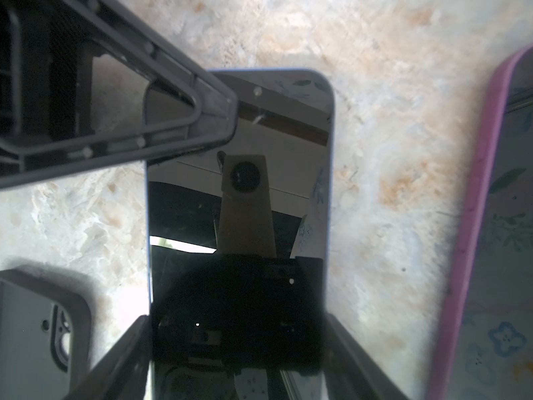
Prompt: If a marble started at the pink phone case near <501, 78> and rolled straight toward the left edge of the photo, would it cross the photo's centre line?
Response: yes

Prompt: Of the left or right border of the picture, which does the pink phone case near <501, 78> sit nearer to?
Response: right

